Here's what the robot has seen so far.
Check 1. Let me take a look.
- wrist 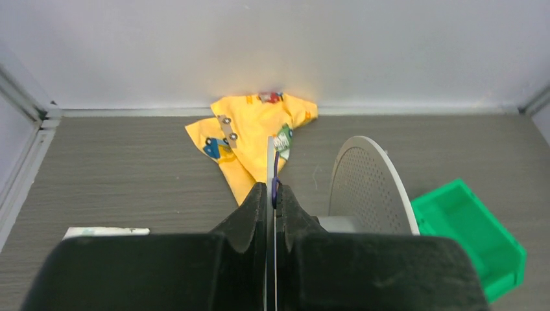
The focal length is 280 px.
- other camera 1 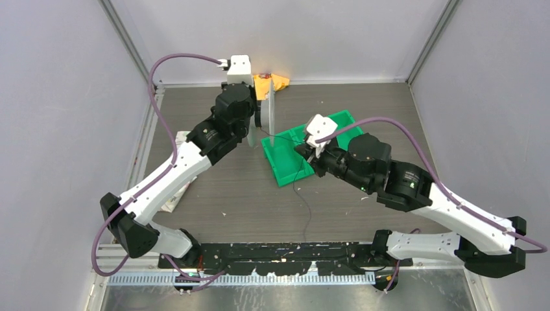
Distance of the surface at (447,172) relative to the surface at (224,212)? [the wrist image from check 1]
That's roughly 465 mm.
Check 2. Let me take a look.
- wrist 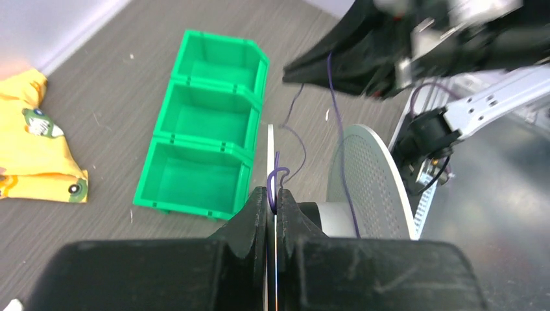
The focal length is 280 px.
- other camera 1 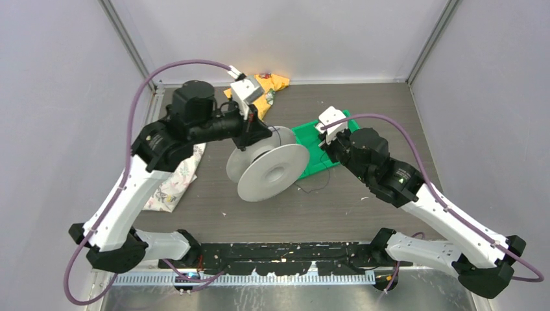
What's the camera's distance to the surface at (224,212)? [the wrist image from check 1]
I'd say 517 mm.
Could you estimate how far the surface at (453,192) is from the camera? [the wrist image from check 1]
Its depth is about 489 mm.
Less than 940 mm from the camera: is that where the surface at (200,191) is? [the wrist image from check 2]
yes
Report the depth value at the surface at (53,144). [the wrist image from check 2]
513 mm from the camera.
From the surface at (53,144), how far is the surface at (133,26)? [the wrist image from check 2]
About 325 mm, straight-line.
